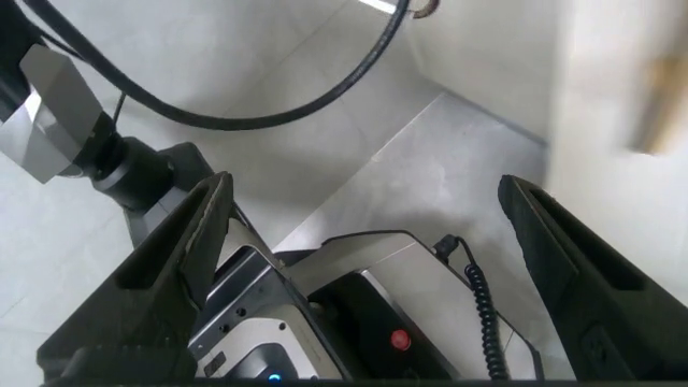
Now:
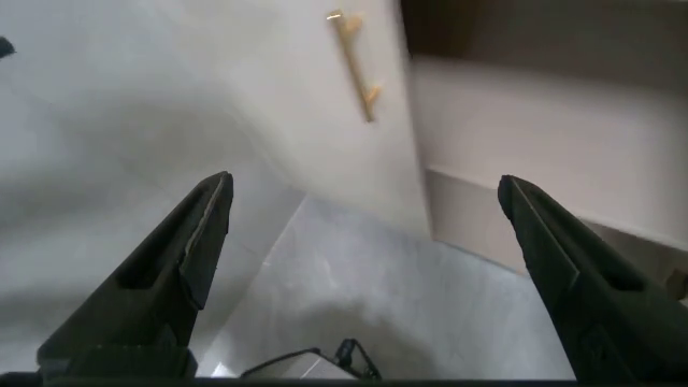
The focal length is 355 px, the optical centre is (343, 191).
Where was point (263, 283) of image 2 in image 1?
[368, 176]
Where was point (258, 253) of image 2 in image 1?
[370, 141]
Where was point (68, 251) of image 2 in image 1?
[195, 61]
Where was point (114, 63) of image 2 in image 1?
out of view
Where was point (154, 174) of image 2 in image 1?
[285, 1]
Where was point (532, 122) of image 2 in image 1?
out of view
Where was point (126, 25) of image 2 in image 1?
out of view
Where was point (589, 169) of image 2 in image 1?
out of view
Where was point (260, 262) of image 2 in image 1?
[370, 153]
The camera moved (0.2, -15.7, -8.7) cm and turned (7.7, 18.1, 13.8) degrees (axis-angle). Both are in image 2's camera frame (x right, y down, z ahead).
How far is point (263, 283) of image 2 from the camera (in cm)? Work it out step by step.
In image 1: (368, 176)
Lens distortion: small
Corrected for the turn = (368, 176) rotated by (-7.7, -18.1, -13.8) degrees = (256, 232)
Shift in y = 232 − 283 = -51 px
Pixels from centre = 232 − 191 = 41 px
Depth = (focal length × move down − pixels from centre × move ahead) / shift = (355 × (-15.7) − 41 × (-8.7)) / (-51) = (-5573.5 − (-356.7)) / (-51) = -5216.8 / (-51) = 102.3 cm
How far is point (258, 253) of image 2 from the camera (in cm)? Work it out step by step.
In image 1: (370, 141)
Lens distortion: small
Corrected for the turn = (370, 141) rotated by (-7.7, -18.1, -13.8) degrees = (250, 197)
Shift in y = 197 − 253 = -56 px
Pixels from centre = 197 − 191 = 6 px
Depth = (focal length × move down − pixels from centre × move ahead) / shift = (355 × (-15.7) − 6 × (-8.7)) / (-56) = (-5573.5 − (-52.2)) / (-56) = -5521.3 / (-56) = 98.6 cm
